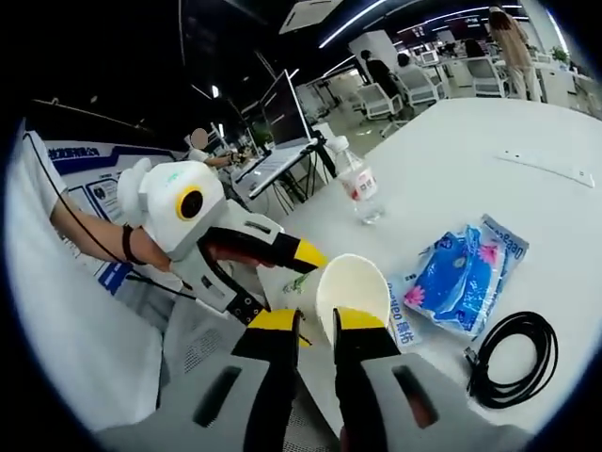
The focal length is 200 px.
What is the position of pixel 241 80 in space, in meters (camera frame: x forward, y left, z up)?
(3.757, 1.675, 3.377)

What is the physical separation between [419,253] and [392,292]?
7.9cm

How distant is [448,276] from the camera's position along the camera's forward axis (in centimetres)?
18.5

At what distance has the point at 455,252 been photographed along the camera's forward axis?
20.5 centimetres

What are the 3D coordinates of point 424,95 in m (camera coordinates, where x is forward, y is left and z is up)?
(2.045, -1.599, 1.737)

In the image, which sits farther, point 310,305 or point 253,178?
point 253,178

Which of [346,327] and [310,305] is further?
[310,305]

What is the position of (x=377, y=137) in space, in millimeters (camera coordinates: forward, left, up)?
(3084, -1157, 1422)

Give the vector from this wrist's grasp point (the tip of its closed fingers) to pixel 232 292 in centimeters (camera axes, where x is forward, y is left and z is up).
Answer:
(0.9, 7.1, 0.0)

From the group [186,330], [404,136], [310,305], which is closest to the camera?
[310,305]

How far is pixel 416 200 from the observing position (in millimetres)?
357

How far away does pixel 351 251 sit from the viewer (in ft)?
1.161

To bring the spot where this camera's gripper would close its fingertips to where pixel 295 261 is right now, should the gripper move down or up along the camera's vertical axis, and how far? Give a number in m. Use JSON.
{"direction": "up", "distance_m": 0.020}

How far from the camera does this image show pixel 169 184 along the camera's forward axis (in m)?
0.110

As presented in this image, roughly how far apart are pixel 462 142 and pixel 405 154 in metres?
0.182

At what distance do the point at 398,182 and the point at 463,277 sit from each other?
0.320 metres

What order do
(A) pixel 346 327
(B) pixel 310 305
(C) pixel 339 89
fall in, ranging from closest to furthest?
(A) pixel 346 327 → (B) pixel 310 305 → (C) pixel 339 89

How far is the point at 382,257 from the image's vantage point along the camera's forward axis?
0.996 ft

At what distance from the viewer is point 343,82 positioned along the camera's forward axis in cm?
437.0

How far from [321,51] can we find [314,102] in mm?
1616

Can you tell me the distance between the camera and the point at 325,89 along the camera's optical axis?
184.51 inches

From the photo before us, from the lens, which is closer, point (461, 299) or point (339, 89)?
point (461, 299)

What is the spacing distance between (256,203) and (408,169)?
1.582 m

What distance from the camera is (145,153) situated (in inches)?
131.29

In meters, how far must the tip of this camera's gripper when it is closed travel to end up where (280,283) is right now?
0.283

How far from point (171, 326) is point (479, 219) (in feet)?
1.608

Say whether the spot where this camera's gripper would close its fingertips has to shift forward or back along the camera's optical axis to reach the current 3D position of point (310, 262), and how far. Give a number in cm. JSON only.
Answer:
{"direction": "forward", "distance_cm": 4.0}
